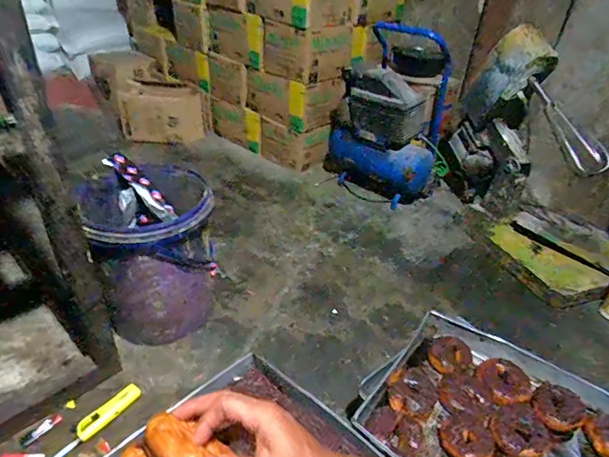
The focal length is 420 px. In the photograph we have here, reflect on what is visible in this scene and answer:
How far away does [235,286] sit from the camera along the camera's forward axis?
1.31 m

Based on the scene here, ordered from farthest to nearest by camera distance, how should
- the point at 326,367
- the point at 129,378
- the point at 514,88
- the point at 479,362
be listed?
the point at 514,88 → the point at 326,367 → the point at 129,378 → the point at 479,362

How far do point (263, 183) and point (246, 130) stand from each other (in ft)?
1.31

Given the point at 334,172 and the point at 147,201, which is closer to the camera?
the point at 147,201

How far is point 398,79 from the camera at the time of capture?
174.8cm

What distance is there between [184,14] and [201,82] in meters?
0.34

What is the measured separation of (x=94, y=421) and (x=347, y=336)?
0.63 m

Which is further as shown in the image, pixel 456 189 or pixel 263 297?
pixel 456 189

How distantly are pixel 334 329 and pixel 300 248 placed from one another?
0.43 meters

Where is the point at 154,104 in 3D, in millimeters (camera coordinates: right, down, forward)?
(-794, -655, 2278)

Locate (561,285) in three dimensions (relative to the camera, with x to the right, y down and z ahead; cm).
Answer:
(83.3, 18.5, 135.0)

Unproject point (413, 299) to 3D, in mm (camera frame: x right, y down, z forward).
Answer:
(336, 218, 1299)

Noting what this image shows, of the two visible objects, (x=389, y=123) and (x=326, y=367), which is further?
(x=389, y=123)

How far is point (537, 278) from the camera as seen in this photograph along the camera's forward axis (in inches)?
55.75

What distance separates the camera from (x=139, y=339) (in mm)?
1066

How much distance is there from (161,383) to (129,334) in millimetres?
144

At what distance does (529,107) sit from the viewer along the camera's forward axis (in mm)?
1492

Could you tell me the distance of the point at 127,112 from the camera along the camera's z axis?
2328mm

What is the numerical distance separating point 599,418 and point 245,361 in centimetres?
69.8

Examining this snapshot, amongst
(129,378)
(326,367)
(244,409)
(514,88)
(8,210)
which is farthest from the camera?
(514,88)

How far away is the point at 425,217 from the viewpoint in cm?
176.9

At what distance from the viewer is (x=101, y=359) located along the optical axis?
3.293 ft

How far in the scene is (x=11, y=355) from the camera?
1.08 m
